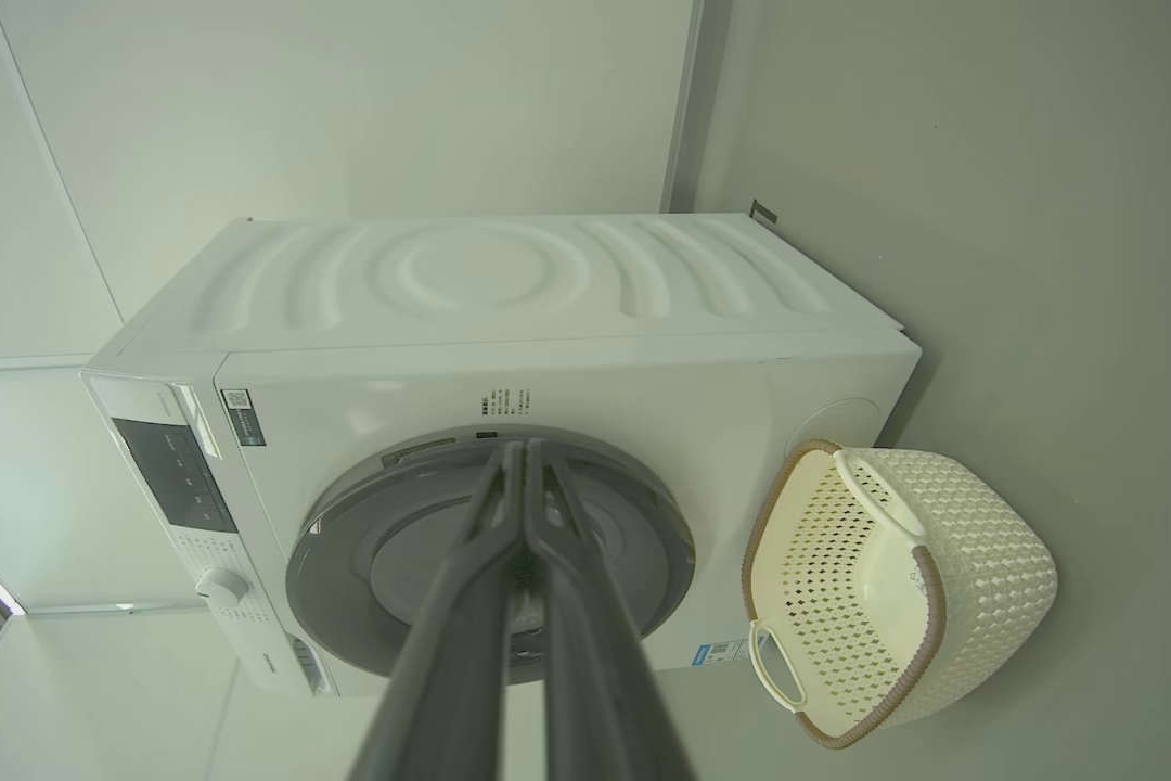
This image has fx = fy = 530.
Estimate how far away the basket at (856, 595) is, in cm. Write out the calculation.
Physical span ≈ 30.2 cm
Edge pixels: (763, 683), (980, 481)
Span in pixels = √((980 - 763)² + (683 - 481)²) = 296 px
Distance = focal length · physical span / span in pixels = 530 · 30.2 / 296 = 54.1 cm
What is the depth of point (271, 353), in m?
0.47
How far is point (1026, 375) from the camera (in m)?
0.44
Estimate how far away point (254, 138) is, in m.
0.90
